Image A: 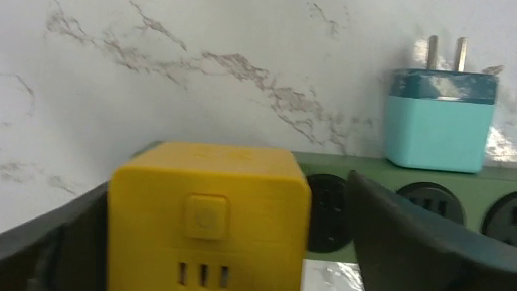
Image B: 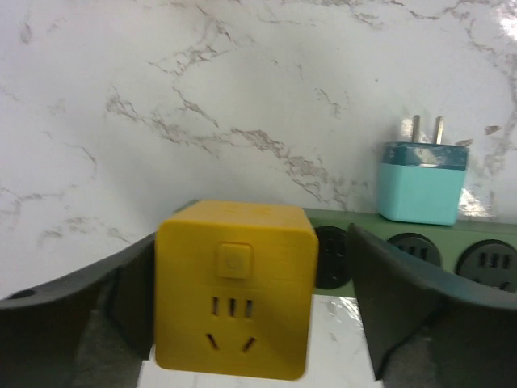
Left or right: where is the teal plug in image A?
Right

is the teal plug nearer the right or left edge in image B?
Right

